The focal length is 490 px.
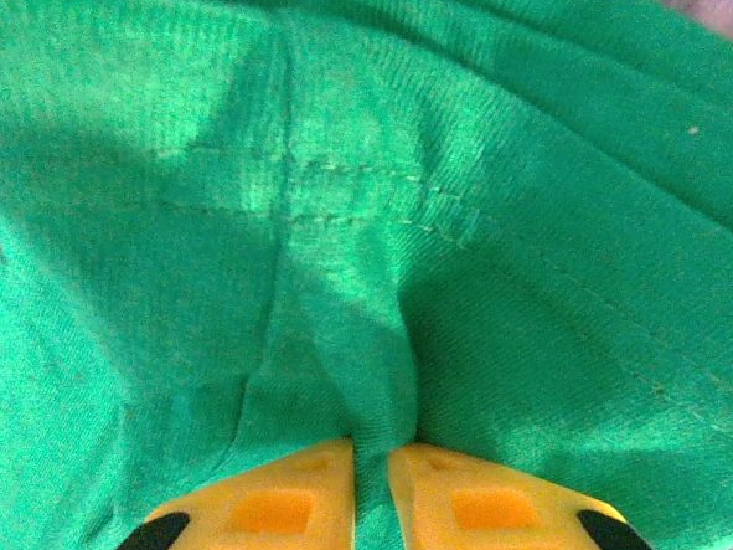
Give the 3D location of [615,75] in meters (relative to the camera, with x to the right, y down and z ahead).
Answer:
(0.036, -0.029, 0.068)

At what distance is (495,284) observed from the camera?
0.079 meters

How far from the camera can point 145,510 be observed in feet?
0.305

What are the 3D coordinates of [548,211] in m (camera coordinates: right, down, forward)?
(0.028, -0.010, 0.074)

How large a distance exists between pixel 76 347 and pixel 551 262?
0.283 ft

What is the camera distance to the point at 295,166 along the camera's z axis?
0.239ft

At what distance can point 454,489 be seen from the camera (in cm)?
7.0

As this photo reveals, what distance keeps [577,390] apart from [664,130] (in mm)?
41

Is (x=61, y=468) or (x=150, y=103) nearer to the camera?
(x=150, y=103)

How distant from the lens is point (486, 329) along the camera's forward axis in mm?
80

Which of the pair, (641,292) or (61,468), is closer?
(641,292)

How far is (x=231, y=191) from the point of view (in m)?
0.078

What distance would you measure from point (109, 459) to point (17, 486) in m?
0.022

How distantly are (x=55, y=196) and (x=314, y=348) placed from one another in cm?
4.9

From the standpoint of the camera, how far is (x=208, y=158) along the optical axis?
7.7 centimetres

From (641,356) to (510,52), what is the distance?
4.9 centimetres

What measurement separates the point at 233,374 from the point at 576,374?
59 mm

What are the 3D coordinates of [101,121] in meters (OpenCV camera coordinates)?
(-0.041, -0.024, 0.076)

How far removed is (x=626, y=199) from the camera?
0.071 metres

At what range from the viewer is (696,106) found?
67 mm
